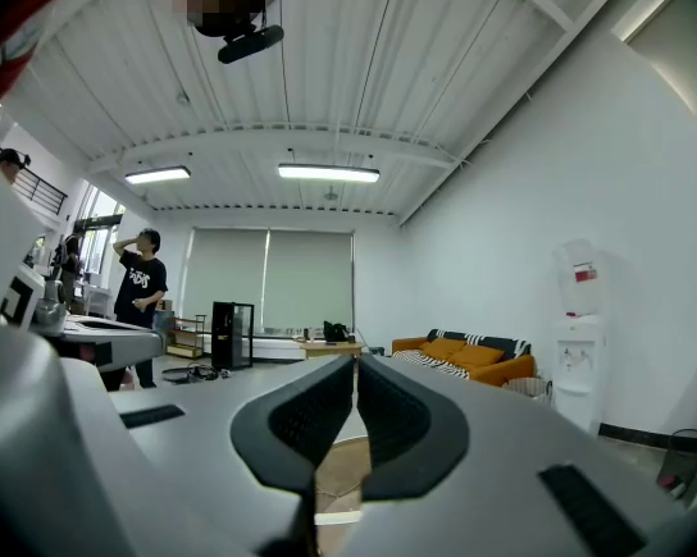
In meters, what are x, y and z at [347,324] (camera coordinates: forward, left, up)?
(3.698, 0.016, -0.892)

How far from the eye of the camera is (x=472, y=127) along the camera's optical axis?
5.001 feet

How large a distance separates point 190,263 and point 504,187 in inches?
208.28

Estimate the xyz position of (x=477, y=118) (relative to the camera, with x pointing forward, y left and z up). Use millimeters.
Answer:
(1408, -1360, 1679)

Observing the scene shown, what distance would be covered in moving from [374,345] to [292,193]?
3.128 meters

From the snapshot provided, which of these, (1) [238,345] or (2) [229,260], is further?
(2) [229,260]

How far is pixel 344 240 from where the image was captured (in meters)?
3.897

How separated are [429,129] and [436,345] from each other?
2610 millimetres

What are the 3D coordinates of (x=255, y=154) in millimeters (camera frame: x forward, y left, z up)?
(2117, 1240, 1609)

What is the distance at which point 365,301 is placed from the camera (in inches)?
144.83

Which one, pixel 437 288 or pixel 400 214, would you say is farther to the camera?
pixel 400 214

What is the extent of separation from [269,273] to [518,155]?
409.7 cm

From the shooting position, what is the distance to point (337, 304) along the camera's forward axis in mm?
3741

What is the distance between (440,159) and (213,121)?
2680 millimetres

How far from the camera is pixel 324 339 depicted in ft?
11.546

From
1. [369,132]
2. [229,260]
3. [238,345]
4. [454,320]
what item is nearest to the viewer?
[369,132]

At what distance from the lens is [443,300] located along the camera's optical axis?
255.0cm

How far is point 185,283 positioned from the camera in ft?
11.081

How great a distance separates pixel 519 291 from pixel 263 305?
3.868m

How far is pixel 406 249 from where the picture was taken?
147.16 inches

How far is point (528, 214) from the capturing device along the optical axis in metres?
1.231

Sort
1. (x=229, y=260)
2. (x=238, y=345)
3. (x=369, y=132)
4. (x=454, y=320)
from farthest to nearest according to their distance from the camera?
(x=229, y=260) > (x=238, y=345) > (x=454, y=320) > (x=369, y=132)

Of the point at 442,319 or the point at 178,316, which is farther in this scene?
the point at 178,316
